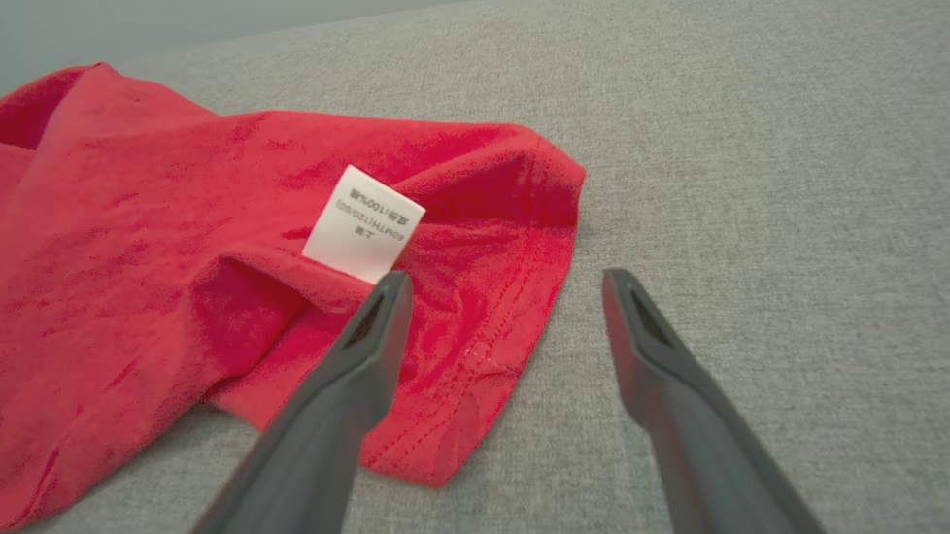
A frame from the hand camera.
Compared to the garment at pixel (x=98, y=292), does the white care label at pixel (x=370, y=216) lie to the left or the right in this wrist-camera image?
right
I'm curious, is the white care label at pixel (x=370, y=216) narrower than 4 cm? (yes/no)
yes
